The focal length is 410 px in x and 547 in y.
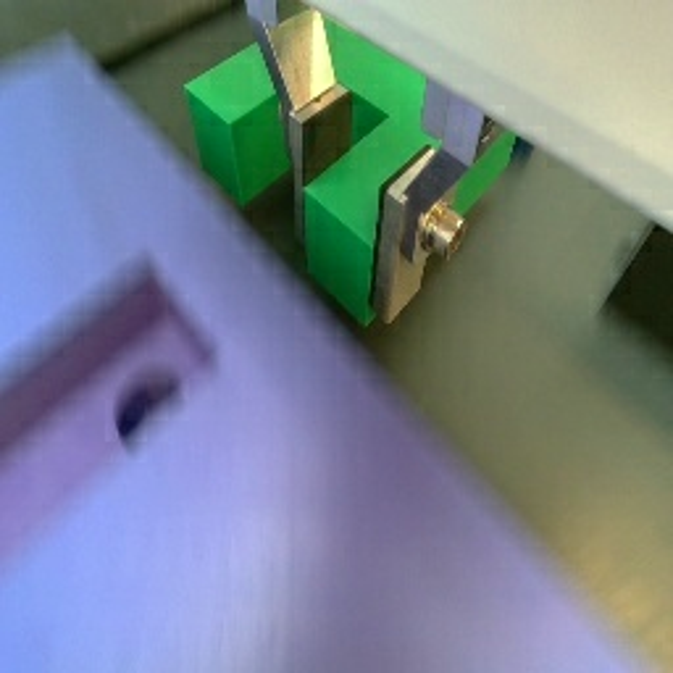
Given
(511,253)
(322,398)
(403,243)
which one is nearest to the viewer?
(322,398)

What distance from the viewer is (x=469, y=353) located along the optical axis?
16.3 cm

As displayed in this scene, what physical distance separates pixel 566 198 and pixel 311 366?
6.88 inches

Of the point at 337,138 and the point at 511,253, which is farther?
the point at 511,253

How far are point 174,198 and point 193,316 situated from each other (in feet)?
0.113

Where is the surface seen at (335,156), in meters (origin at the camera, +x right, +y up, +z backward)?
(0.002, 0.052, -0.155)

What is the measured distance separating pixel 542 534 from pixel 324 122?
0.412ft

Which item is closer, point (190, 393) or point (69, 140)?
point (190, 393)

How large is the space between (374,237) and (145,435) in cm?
8.1

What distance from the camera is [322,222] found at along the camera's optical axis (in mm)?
145

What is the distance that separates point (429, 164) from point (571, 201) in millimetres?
135

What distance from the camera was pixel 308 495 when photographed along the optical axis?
0.083 metres

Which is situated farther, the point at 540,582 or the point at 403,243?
the point at 403,243

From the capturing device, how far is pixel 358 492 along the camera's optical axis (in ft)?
0.272

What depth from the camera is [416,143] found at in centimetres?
15.6

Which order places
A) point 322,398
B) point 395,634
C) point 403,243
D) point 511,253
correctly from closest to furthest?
point 395,634
point 322,398
point 403,243
point 511,253

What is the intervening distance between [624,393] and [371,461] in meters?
0.126

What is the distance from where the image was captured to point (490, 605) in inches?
2.91

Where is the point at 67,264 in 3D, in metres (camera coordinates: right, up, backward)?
(-0.070, 0.015, -0.109)

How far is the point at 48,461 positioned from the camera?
0.106 m

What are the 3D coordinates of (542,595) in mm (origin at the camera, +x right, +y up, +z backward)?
(39, -35, -75)

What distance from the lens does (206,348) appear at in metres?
0.106

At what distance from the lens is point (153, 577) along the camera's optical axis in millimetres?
76
